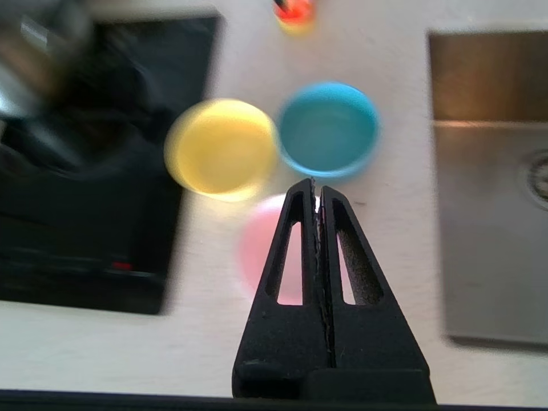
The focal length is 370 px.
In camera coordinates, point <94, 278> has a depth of 428 mm.
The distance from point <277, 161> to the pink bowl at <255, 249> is 109 mm.
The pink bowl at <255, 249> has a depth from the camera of 383 mm.
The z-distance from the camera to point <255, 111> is 424 mm.
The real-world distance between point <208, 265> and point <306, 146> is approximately 179 mm.
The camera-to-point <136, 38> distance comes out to 535 mm.
